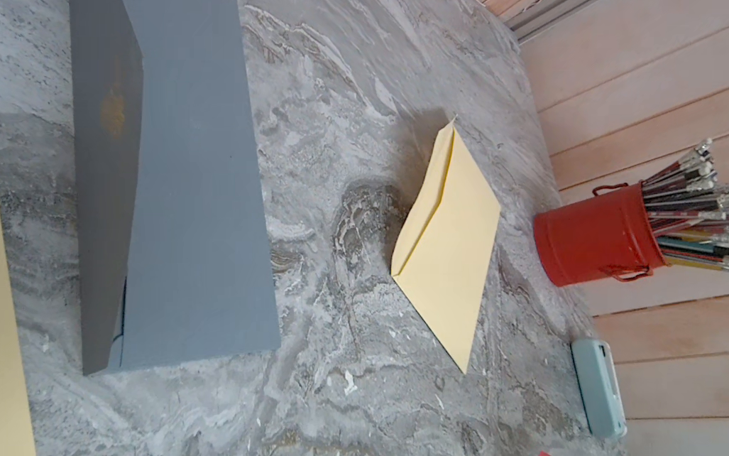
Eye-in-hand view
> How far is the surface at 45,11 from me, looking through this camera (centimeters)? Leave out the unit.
20.9
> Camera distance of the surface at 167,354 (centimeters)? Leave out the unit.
21.5
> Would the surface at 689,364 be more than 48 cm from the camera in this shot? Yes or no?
yes
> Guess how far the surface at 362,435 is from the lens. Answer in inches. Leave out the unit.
12.0
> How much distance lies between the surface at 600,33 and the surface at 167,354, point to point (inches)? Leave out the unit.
30.6
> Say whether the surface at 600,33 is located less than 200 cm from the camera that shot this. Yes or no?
yes
